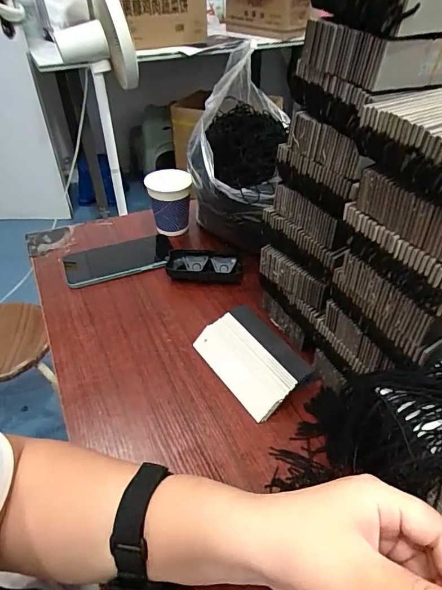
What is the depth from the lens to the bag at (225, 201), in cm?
57.7
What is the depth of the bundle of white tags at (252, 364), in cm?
45.1
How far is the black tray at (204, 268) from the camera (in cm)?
58.1
